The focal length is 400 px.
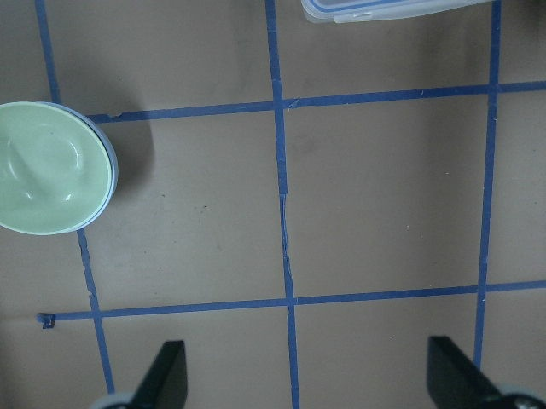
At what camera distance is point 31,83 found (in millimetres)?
441

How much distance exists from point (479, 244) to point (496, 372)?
0.615 feet

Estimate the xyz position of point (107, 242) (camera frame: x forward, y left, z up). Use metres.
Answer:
(0.485, 0.205, -0.046)

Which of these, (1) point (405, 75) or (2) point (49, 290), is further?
(2) point (49, 290)

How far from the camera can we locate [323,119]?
0.45 metres

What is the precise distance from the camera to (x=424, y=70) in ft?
1.42

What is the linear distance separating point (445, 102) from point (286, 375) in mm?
393

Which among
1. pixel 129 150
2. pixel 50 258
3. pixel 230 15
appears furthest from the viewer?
pixel 50 258

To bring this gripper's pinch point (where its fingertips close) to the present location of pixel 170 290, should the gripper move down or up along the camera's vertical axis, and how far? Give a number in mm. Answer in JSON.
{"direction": "down", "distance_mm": 51}

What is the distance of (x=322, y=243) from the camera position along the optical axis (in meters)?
0.48

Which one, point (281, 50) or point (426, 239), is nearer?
point (281, 50)

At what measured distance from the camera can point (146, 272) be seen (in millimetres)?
494

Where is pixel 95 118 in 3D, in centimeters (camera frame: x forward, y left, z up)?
(45.0, 20.3, 9.8)

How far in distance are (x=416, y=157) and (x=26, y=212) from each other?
0.43 meters

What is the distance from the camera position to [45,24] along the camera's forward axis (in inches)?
16.74

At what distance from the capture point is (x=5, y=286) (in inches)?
19.68

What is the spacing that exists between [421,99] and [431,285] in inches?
8.99

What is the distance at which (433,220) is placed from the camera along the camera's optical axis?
475 millimetres

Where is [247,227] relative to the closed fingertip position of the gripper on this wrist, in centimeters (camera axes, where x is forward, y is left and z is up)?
(31.9, 4.4, 3.0)

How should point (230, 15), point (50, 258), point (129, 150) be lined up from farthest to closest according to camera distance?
point (50, 258), point (129, 150), point (230, 15)

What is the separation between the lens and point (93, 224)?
48.0 centimetres

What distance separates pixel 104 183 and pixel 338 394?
402 millimetres

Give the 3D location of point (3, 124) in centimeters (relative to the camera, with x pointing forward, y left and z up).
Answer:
(39.7, 27.3, 8.0)

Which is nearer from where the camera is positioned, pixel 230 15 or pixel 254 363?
pixel 230 15

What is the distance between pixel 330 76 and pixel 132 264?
12.81 inches

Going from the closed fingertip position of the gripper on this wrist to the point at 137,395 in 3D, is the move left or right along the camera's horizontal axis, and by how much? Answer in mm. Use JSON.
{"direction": "left", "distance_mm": 50}

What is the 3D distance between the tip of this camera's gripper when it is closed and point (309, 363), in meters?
0.40
